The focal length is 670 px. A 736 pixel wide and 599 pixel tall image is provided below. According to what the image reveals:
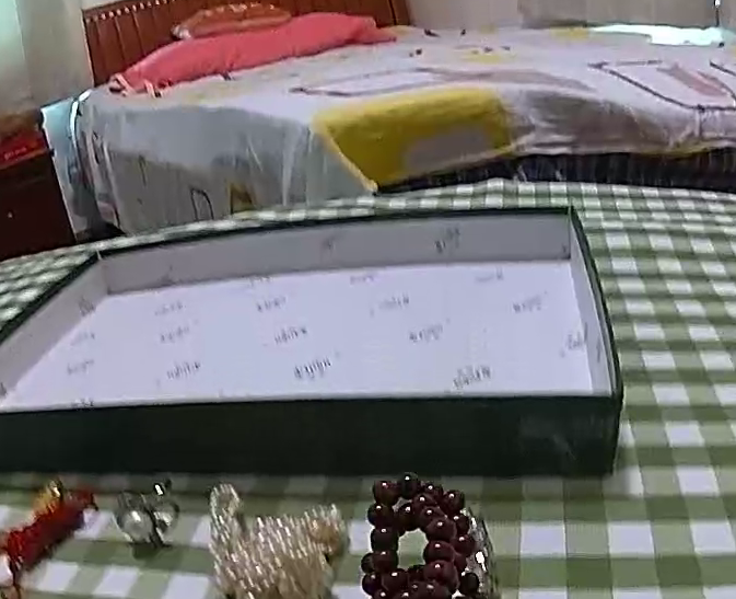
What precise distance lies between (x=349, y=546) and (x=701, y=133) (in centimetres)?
89.6

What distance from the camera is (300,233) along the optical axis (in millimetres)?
430

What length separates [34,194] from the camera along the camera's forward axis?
2055mm

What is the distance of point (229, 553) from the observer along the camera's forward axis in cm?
20.4

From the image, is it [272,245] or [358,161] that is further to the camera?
[358,161]

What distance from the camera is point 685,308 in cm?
33.3

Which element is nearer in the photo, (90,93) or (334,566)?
(334,566)

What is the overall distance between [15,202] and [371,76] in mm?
1571

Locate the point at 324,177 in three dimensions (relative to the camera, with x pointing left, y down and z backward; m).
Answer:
(0.043, -0.120, -0.650)

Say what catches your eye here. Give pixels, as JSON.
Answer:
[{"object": "pearl string", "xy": [280, 554]}, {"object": "dark red bead bracelet", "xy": [417, 565]}]

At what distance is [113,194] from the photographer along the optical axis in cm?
175.5

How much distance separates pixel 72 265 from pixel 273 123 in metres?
0.27

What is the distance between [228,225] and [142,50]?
2164 mm

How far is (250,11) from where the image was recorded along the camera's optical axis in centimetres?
226.3

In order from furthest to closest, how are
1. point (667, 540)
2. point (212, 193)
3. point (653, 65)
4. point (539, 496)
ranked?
point (653, 65) → point (212, 193) → point (539, 496) → point (667, 540)

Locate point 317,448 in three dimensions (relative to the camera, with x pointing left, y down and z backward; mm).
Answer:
(19, 54, -239)

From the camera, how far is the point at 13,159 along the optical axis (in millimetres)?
2010

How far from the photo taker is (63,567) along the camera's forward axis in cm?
21.7
